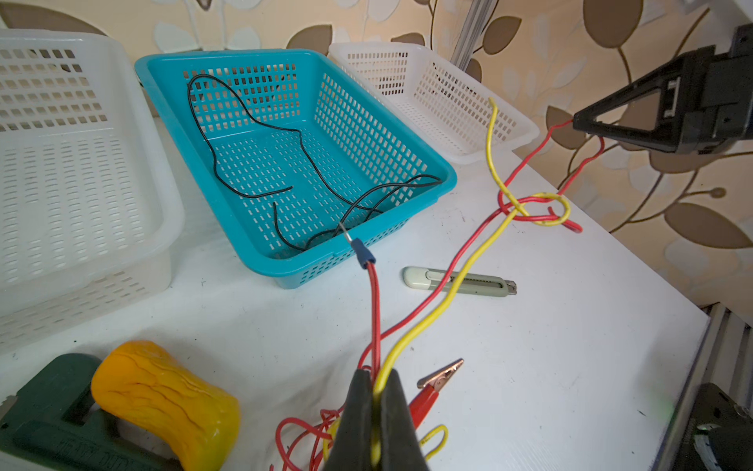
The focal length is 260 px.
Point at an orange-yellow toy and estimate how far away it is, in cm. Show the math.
Location: (145, 388)
Edge pixels: (103, 361), (231, 449)
Size in pixels = √((231 − 103)² + (449 − 361)²) = 155 px
Real size ≈ 11.2 cm
Distance from the camera = focal length × real size / size in pixels = 260 × 11.2 / 155 = 18.8 cm
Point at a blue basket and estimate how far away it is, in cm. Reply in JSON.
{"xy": [296, 90], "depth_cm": 45.9}
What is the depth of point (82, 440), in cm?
18.5
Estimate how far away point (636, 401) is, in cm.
31.8
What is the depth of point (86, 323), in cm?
23.9
